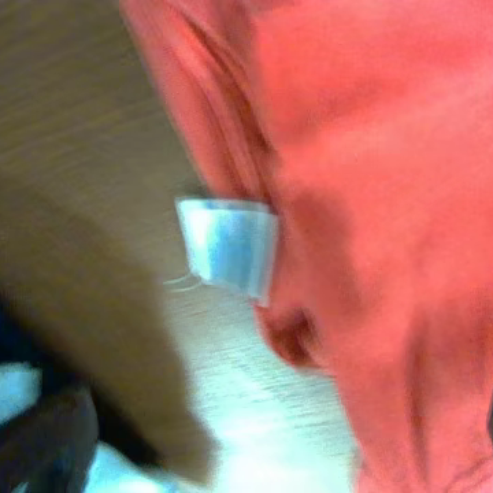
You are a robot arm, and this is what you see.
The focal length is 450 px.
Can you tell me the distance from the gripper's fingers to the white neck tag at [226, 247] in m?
0.09m
